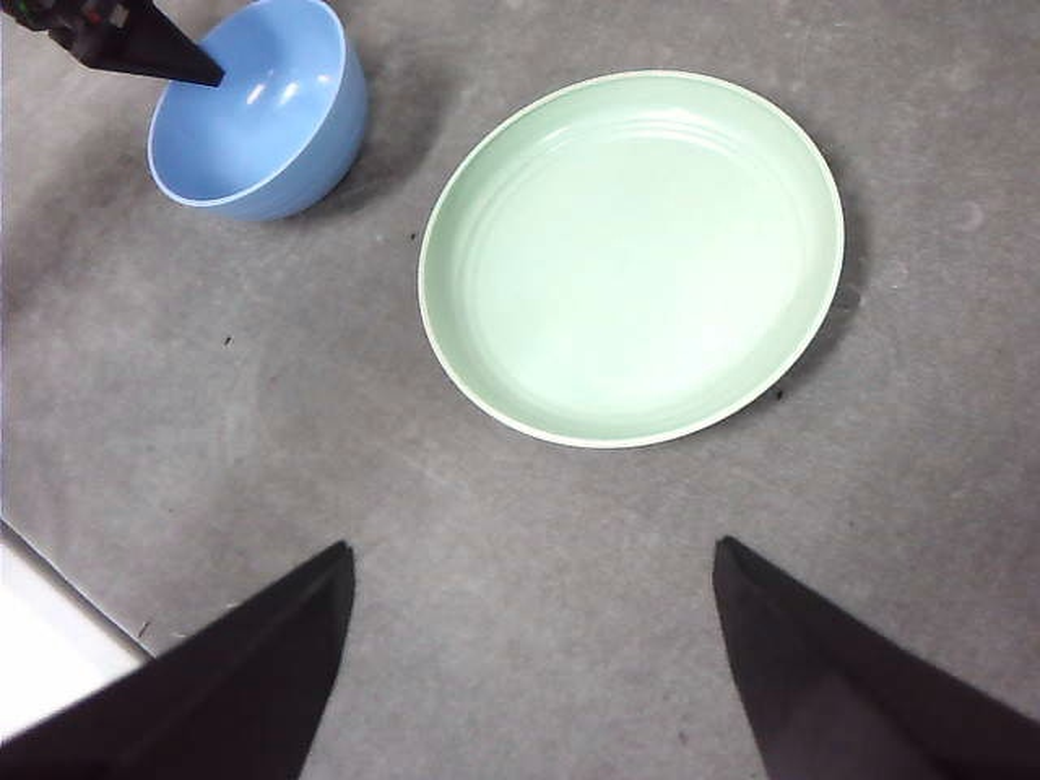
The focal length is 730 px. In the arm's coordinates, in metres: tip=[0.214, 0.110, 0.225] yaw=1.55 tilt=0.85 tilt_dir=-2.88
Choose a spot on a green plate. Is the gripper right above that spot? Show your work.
Green plate: pixel (629, 260)
Going straight down, the gripper lands at: (683, 664)
Offset right in the picture ≈ -0.010 m
Offset up in the picture ≈ 0.188 m
Picture right, in the arm's axes = (cos(yaw), sin(yaw)) = (cos(1.55), sin(1.55)) = (0.021, 1.000)
Picture up, in the arm's axes = (-sin(yaw), cos(yaw)) = (-1.000, 0.021)
Move = offset right × picture right + offset up × picture up = -0.010 × (0.021, 1.000) + 0.188 × (-1.000, 0.021) = (-0.188, -0.006) m
Goal = tip + move = (0.214, 0.110) + (-0.188, -0.006) = (0.026, 0.104) m
Distance to move = √((-0.188)² + (-0.006)²) = 0.188 m
Lined up (within 0.02 m)? 0.188 ≥ 0.02, so no
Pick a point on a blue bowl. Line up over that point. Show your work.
Blue bowl: pixel (254, 147)
Going straight down, the gripper lands at: (683, 664)
Offset right in the picture ≈ -0.232 m
Offset up in the picture ≈ 0.299 m
Picture right, in the arm's axes = (cos(yaw), sin(yaw)) = (cos(1.55), sin(1.55)) = (0.021, 1.000)
Picture up, in the arm's axes = (-sin(yaw), cos(yaw)) = (-1.000, 0.021)
Move = offset right × picture right + offset up × picture up = -0.232 × (0.021, 1.000) + 0.299 × (-1.000, 0.021) = (-0.304, -0.226) m
Goal = tip + move = (0.214, 0.110) + (-0.304, -0.226) = (-0.090, -0.116) m
Distance to move = √((-0.304)² + (-0.226)²) = 0.379 m
Lined up already (within 0.02 m)? 0.379 ≥ 0.02, so no
